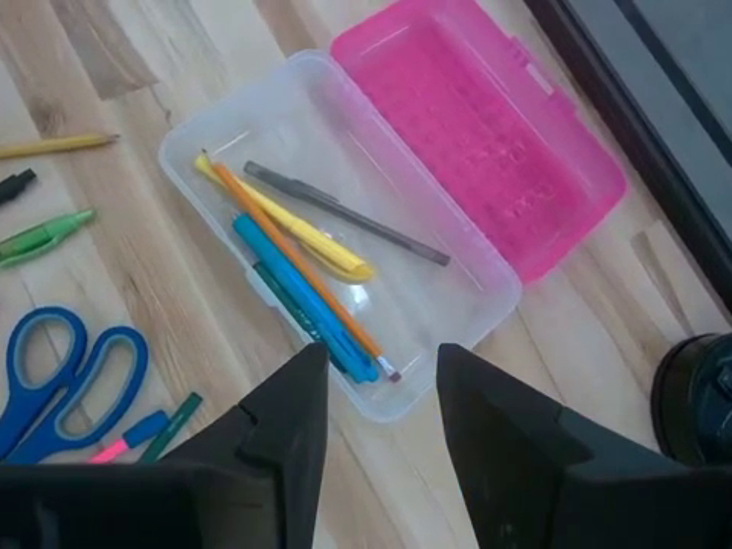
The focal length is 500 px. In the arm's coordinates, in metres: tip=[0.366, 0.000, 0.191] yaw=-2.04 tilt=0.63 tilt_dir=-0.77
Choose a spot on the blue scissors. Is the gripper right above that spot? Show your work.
Blue scissors: at (8, 447)
Where the gripper would land: (284, 386)
Offset right in the picture ≈ -0.146 m
Offset up in the picture ≈ -0.033 m
Picture right, in the arm's axes = (cos(yaw), sin(yaw)) = (cos(-2.04), sin(-2.04)) = (-0.452, -0.892)
Picture up, in the arm's axes = (-sin(yaw), cos(yaw)) = (0.892, -0.452)
Move = offset right × picture right + offset up × picture up = -0.146 × (-0.452, -0.892) + (-0.033) × (0.892, -0.452) = (0.037, 0.145) m
Goal = tip + move = (0.366, 0.000) + (0.037, 0.145) = (0.403, 0.145) m
Distance to move = √(0.037² + 0.145²) = 0.150 m
Lined up (within 0.02 m)? 0.150 ≥ 0.02, so no
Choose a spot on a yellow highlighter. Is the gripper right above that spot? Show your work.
Yellow highlighter: at (343, 264)
Where the gripper would land: (284, 386)
Offset right in the picture ≈ 0.035 m
Offset up in the picture ≈ 0.077 m
Picture right, in the arm's axes = (cos(yaw), sin(yaw)) = (cos(-2.04), sin(-2.04)) = (-0.452, -0.892)
Picture up, in the arm's axes = (-sin(yaw), cos(yaw)) = (0.892, -0.452)
Move = offset right × picture right + offset up × picture up = 0.035 × (-0.452, -0.892) + 0.077 × (0.892, -0.452) = (0.053, -0.066) m
Goal = tip + move = (0.366, 0.000) + (0.053, -0.066) = (0.419, -0.066) m
Distance to move = √(0.053² + (-0.066)²) = 0.085 m
Lined up (within 0.02 m)? 0.085 ≥ 0.02, so no
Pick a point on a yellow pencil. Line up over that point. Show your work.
Yellow pencil: at (66, 144)
Where the gripper would land: (284, 386)
Offset right in the picture ≈ -0.141 m
Offset up in the picture ≈ 0.148 m
Picture right, in the arm's axes = (cos(yaw), sin(yaw)) = (cos(-2.04), sin(-2.04)) = (-0.452, -0.892)
Picture up, in the arm's axes = (-sin(yaw), cos(yaw)) = (0.892, -0.452)
Move = offset right × picture right + offset up × picture up = -0.141 × (-0.452, -0.892) + 0.148 × (0.892, -0.452) = (0.196, 0.059) m
Goal = tip + move = (0.366, 0.000) + (0.196, 0.059) = (0.562, 0.059) m
Distance to move = √(0.196² + 0.059²) = 0.205 m
Lined up before the move (within 0.02 m)? 0.205 ≥ 0.02, so no
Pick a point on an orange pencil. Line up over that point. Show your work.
Orange pencil: at (229, 180)
Where the gripper would land: (284, 386)
Offset right in the picture ≈ -0.039 m
Offset up in the picture ≈ 0.128 m
Picture right, in the arm's axes = (cos(yaw), sin(yaw)) = (cos(-2.04), sin(-2.04)) = (-0.452, -0.892)
Picture up, in the arm's axes = (-sin(yaw), cos(yaw)) = (0.892, -0.452)
Move = offset right × picture right + offset up × picture up = -0.039 × (-0.452, -0.892) + 0.128 × (0.892, -0.452) = (0.132, -0.023) m
Goal = tip + move = (0.366, 0.000) + (0.132, -0.023) = (0.498, -0.023) m
Distance to move = √(0.132² + (-0.023)²) = 0.134 m
Lined up before the move (within 0.02 m)? 0.134 ≥ 0.02, so no
